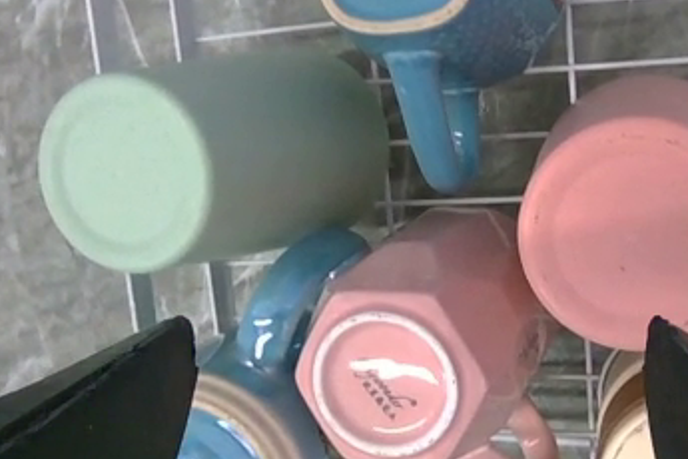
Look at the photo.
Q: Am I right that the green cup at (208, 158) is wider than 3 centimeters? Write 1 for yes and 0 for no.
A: 1
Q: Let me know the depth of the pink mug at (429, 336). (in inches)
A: Looking through the camera, the pink mug at (429, 336) is about 9 inches away.
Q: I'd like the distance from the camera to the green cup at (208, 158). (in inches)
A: The range from the camera to the green cup at (208, 158) is 9 inches.
